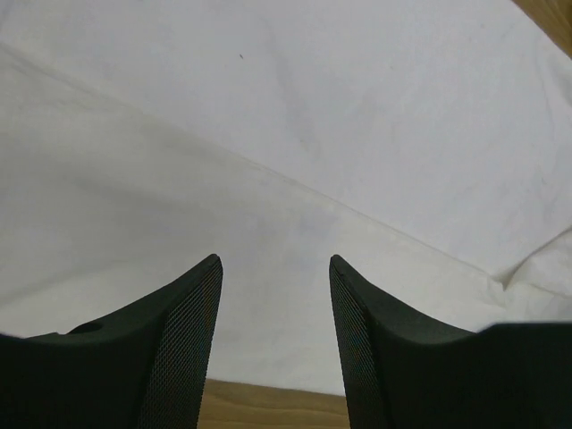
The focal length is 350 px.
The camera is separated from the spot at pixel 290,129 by 23 centimeters.
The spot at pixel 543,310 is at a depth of 38 centimeters.
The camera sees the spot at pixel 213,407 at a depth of 24 centimeters.
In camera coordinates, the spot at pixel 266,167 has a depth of 23 centimeters.
